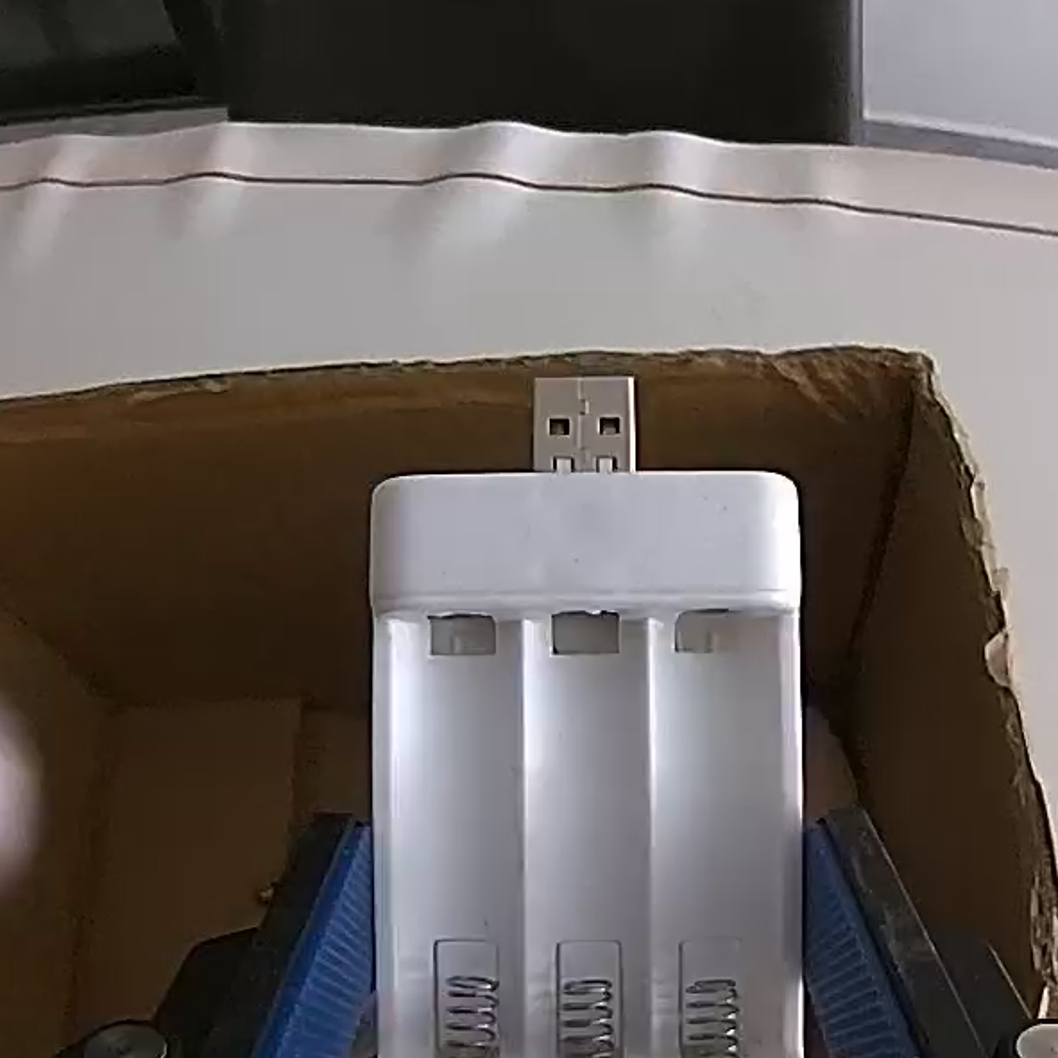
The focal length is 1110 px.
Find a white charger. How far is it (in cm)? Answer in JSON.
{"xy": [586, 632], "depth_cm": 12.1}
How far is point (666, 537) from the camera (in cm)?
11.6
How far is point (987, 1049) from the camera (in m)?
0.08
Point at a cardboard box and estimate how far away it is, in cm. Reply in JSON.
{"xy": [147, 568], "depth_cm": 25.2}
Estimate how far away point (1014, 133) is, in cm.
132.3
